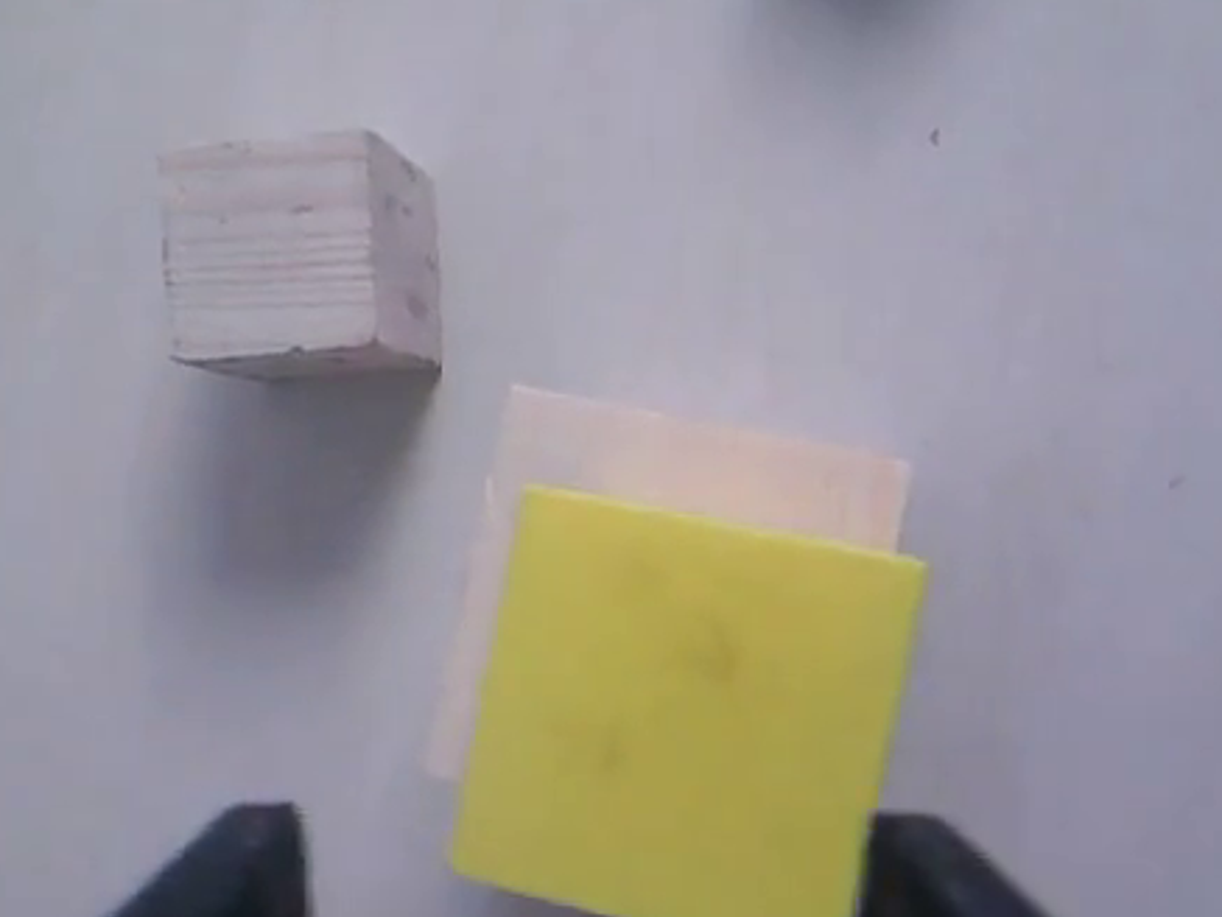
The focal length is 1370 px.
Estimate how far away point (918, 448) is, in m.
0.324
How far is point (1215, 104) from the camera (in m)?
0.310
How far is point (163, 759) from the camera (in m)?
0.365
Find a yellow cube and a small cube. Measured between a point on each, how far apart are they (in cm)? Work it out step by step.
Yellow cube: at (694, 675), depth ≈ 19.5 cm
Small cube: at (297, 241), depth ≈ 30.3 cm
Difference across the image ≈ 11.6 cm
Depth difference = 30.3 - 19.5 = 10.8 cm
Total distance = √(difference across the image² + depth difference²) = √(11.6² + 10.8²) = 15.8 cm
